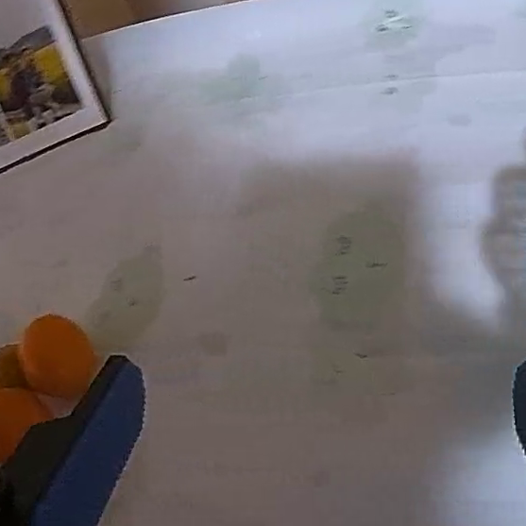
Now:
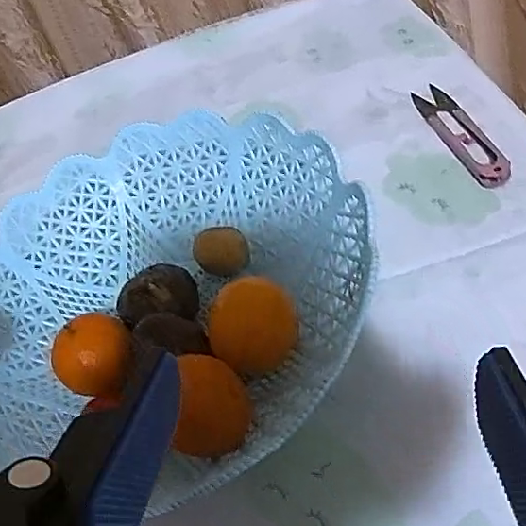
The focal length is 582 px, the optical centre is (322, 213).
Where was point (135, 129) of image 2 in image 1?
out of view
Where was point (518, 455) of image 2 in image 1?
on the gripper
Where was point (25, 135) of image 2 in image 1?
[447, 18]
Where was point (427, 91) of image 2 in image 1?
out of view
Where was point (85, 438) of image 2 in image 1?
on the gripper
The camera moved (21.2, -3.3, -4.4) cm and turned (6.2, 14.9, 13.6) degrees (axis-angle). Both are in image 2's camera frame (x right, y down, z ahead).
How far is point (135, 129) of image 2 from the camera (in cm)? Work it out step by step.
Same point in image 1: out of view, so can't triangulate
Depth by eye ≈ 30.3 cm
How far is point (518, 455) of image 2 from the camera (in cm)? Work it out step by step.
Same point in image 1: it moves with the camera, so can't triangulate
Depth by eye ≈ 8.8 cm
